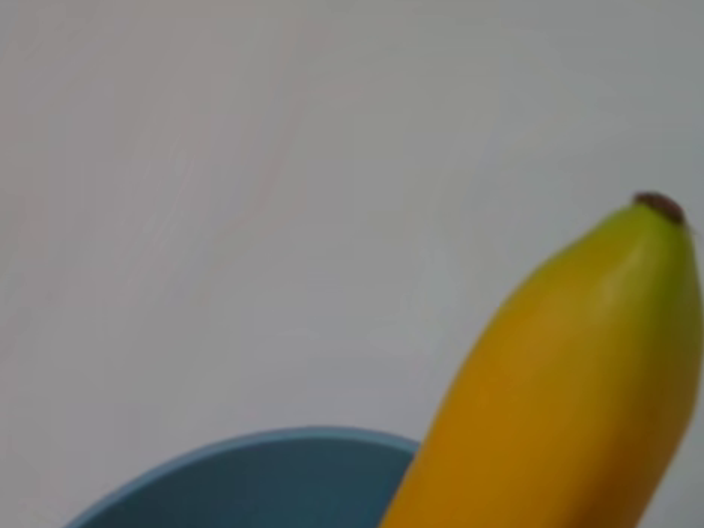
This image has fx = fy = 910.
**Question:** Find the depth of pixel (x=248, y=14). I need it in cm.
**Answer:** 47.2 centimetres

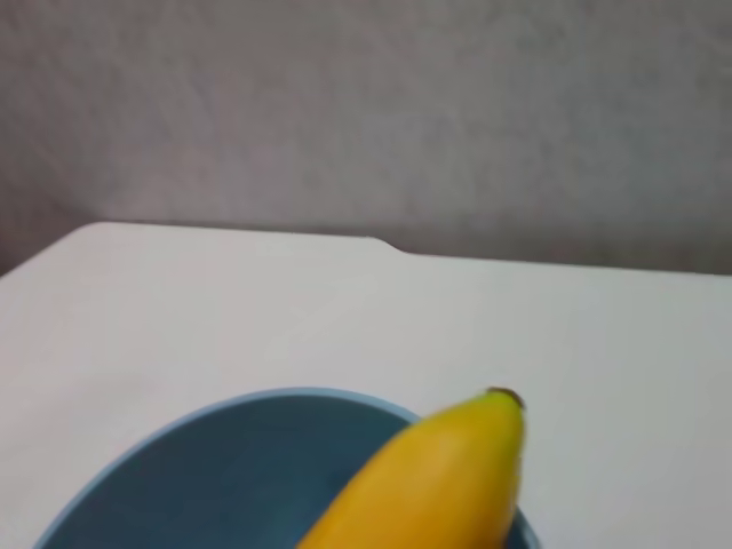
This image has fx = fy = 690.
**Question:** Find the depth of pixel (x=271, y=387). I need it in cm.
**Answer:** 47.0 centimetres

